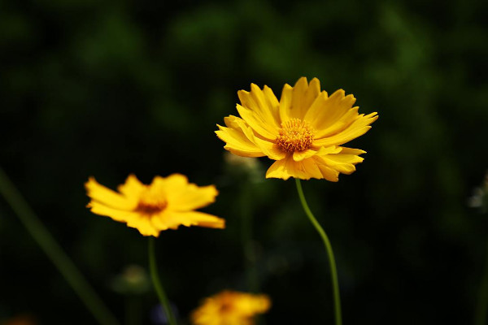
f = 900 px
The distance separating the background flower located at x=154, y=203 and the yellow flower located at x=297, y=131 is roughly 6 cm.
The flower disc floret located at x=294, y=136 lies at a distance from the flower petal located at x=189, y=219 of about 5 cm.
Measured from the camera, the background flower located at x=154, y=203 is 33 cm away.
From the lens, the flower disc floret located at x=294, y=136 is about 31 cm away.
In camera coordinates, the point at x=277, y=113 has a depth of 32 cm.
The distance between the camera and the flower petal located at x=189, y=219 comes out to 32 cm.
